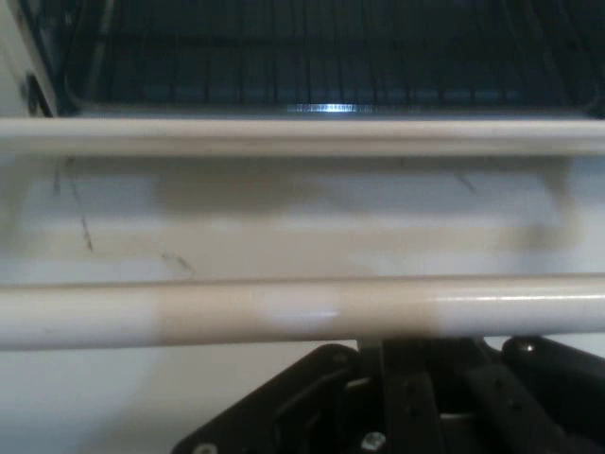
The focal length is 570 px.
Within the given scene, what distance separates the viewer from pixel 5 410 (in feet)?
1.02

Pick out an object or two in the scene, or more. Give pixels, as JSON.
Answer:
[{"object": "bar", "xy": [303, 307]}, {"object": "black linkage", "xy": [407, 397]}]

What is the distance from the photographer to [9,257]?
0.36 metres

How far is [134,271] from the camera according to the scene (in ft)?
1.18
